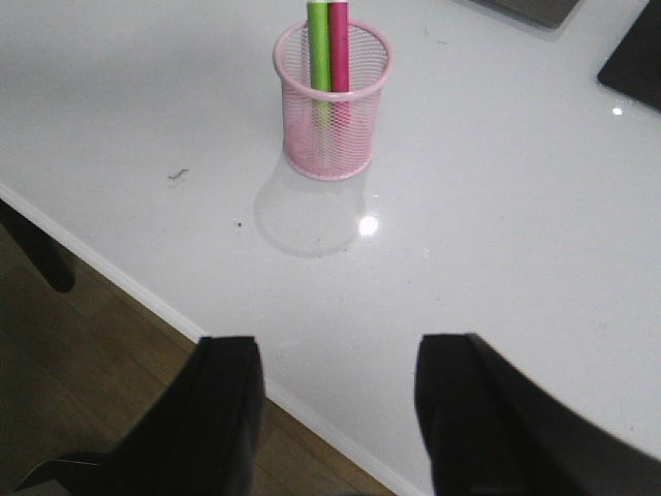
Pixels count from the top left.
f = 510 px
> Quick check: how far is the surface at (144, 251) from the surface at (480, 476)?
About 36.0 cm.
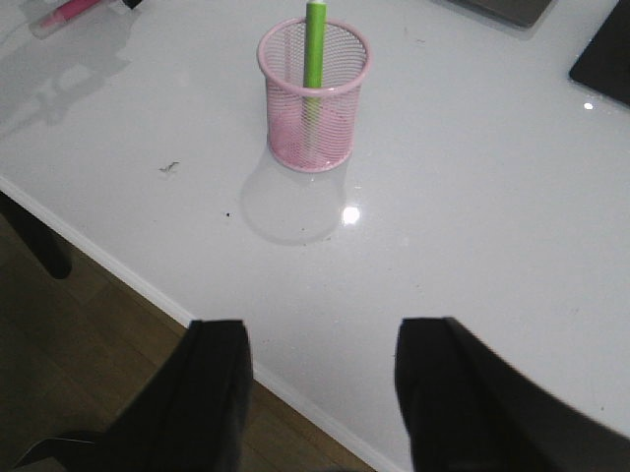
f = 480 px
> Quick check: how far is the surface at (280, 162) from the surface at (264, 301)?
About 13.7 cm.
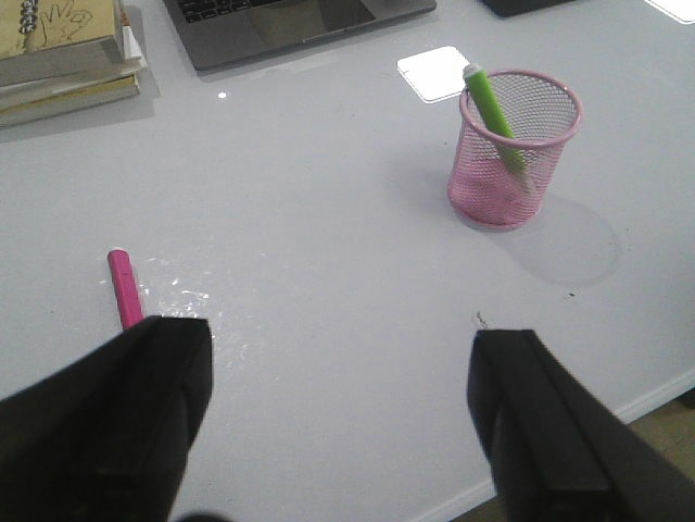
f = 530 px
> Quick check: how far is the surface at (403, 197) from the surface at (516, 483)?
About 40.1 cm.
